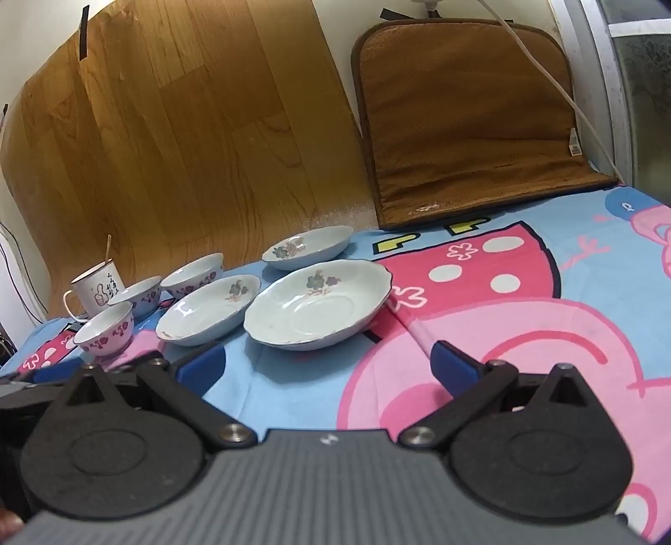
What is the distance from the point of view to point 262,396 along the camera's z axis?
7.15 inches

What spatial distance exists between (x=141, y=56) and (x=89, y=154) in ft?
0.667

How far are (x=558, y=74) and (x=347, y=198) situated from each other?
424 mm

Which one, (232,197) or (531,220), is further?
(232,197)

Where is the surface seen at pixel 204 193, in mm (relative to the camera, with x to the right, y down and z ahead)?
(-192, -120, 456)

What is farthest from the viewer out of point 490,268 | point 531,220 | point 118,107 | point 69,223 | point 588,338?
point 69,223

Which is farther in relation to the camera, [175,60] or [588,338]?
[175,60]

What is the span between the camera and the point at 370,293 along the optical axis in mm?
239

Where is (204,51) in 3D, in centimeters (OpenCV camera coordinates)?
(-18.1, -31.9, 35.0)

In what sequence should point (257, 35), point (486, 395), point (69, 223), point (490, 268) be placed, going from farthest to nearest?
point (69, 223), point (257, 35), point (490, 268), point (486, 395)

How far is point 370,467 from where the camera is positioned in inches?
1.84

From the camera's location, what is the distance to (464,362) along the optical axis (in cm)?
10.0

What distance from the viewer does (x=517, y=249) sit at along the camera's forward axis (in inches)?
9.24

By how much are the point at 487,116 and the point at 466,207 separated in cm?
16.9

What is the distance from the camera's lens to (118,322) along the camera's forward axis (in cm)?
27.5

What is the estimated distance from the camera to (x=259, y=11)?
1.059ft

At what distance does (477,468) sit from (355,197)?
0.432m

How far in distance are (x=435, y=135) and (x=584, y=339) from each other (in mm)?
343

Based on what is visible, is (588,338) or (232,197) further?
(232,197)

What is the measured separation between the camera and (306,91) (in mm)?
386

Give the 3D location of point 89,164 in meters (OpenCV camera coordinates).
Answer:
(-0.436, -0.194, 0.428)

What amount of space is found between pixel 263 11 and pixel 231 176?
0.854 ft

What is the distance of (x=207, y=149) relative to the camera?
1.396 ft
